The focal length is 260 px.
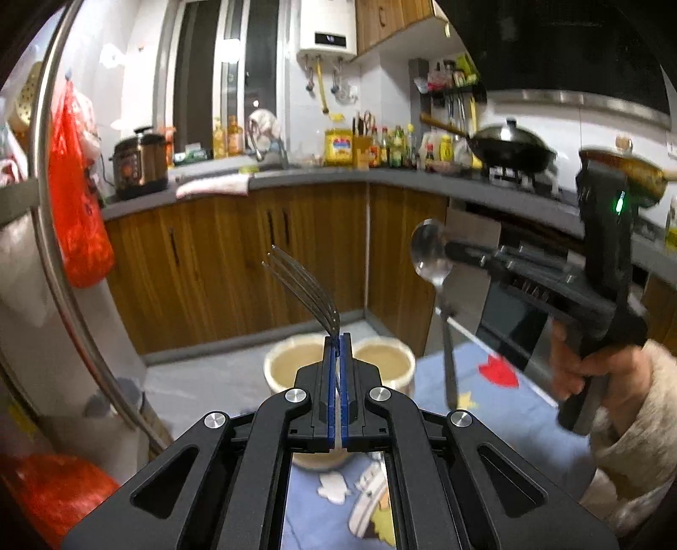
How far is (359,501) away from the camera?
21.9cm

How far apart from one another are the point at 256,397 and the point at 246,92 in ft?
5.655

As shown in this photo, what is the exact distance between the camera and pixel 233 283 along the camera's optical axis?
102.9 centimetres

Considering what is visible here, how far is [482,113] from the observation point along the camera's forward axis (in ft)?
3.109

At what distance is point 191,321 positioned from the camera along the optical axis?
1014 millimetres

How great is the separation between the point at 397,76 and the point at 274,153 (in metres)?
0.882

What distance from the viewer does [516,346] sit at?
54.5cm

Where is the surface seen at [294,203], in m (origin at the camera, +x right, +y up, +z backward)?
(-0.179, 0.302, -0.999)

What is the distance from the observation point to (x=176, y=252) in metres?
0.875

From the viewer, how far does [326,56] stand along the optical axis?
1.165 m

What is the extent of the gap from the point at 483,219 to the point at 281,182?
28.08 inches

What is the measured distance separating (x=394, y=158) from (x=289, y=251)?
30.28 inches

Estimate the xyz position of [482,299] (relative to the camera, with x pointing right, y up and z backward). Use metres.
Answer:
(0.393, -0.055, -0.635)

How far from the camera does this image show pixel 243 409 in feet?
2.878

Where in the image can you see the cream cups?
(295, 363)

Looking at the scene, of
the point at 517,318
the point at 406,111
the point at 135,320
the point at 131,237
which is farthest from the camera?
the point at 406,111

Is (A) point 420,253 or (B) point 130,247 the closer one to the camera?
(A) point 420,253

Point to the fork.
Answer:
(303, 288)

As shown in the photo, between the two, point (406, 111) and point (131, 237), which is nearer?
point (131, 237)
